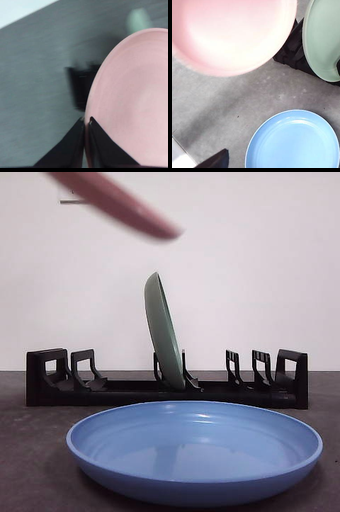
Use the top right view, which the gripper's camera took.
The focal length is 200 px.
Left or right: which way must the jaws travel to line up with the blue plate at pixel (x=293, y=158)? right
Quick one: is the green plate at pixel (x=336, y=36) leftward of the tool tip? no
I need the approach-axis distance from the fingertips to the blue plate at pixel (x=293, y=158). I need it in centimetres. 24 cm
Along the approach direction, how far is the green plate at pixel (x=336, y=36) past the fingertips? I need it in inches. 14 in
